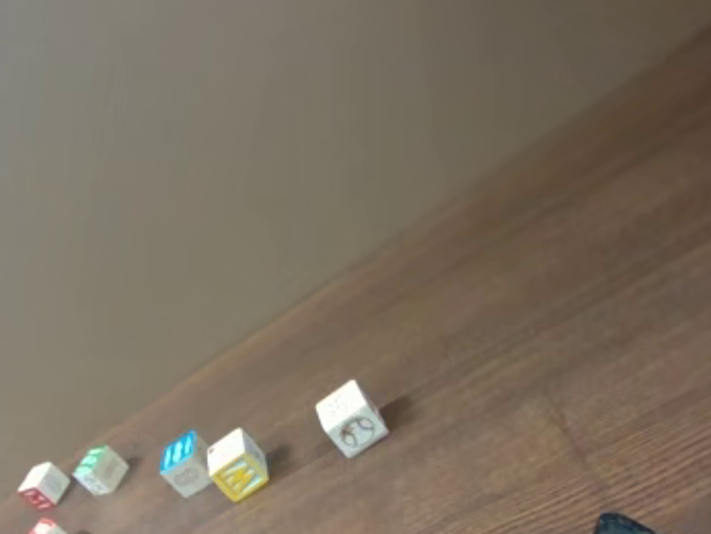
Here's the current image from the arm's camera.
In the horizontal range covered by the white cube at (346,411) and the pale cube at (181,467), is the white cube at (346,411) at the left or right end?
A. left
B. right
B

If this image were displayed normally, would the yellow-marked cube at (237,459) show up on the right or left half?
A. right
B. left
B

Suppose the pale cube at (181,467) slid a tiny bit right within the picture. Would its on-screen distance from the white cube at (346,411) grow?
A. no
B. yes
A

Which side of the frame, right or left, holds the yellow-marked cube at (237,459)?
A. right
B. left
B

